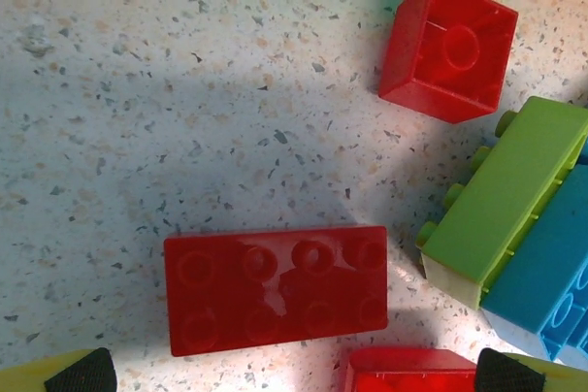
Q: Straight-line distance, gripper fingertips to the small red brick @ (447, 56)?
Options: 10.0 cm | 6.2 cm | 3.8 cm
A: 10.0 cm
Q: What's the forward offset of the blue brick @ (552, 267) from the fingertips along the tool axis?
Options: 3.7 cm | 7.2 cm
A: 3.7 cm
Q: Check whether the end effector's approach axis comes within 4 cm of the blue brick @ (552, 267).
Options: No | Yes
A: No
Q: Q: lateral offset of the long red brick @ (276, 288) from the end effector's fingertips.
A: 0.5 cm to the left
